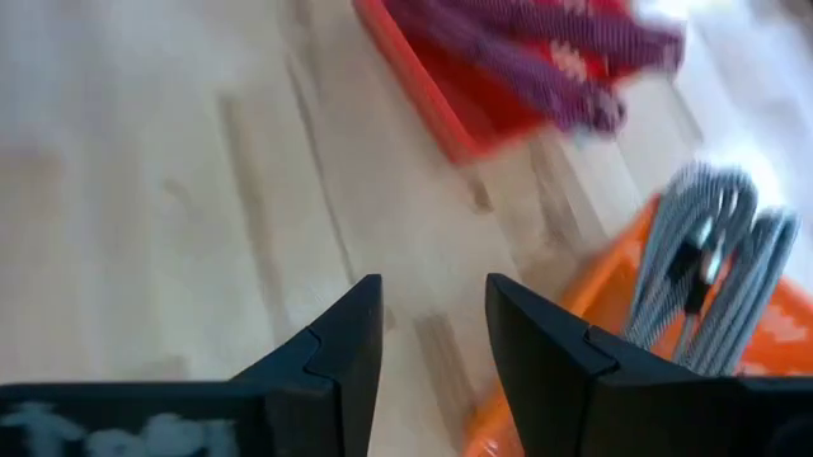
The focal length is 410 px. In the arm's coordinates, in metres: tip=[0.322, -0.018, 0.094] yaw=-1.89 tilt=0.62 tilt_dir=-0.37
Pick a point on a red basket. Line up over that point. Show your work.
Red basket: at (475, 114)
Where the gripper would land: (418, 315)
Offset right in the image ≈ 0.033 m
Offset up in the image ≈ 0.115 m
Image right, in the arm's axes = (cos(yaw), sin(yaw)) = (cos(-1.89), sin(-1.89)) = (-0.314, -0.949)
Image up, in the arm's axes = (-sin(yaw), cos(yaw)) = (0.949, -0.314)
Move = offset right × image right + offset up × image up = 0.033 × (-0.314, -0.949) + 0.115 × (0.949, -0.314) = (0.099, -0.067) m
New position = tip + move = (0.322, -0.018) + (0.099, -0.067) = (0.421, -0.085) m
Distance to move = √(0.099² + (-0.067)²) = 0.120 m
Lined up before moving (within 0.02 m)? 0.120 ≥ 0.02, so no
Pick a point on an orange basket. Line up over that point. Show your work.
Orange basket: at (778, 356)
Where the gripper would land: (418, 315)
Offset right in the image ≈ 0.170 m
Offset up in the image ≈ -0.020 m
Image right, in the arm's axes = (cos(yaw), sin(yaw)) = (cos(-1.89), sin(-1.89)) = (-0.314, -0.949)
Image up, in the arm's axes = (-sin(yaw), cos(yaw)) = (0.949, -0.314)
Move = offset right × image right + offset up × image up = 0.170 × (-0.314, -0.949) + (-0.020) × (0.949, -0.314) = (-0.072, -0.155) m
New position = tip + move = (0.322, -0.018) + (-0.072, -0.155) = (0.250, -0.173) m
Distance to move = √((-0.072)² + (-0.155)²) = 0.171 m
Lined up before moving (within 0.02 m)? 0.171 ≥ 0.02, so no
